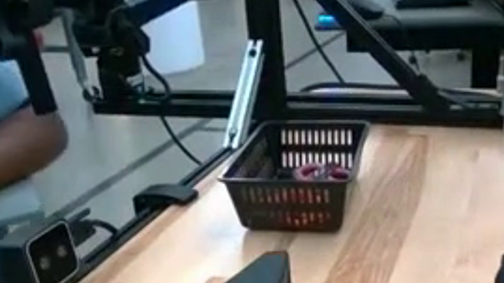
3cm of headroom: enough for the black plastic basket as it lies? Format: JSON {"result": false}
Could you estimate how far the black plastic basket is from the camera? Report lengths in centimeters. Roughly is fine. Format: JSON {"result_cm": 51}
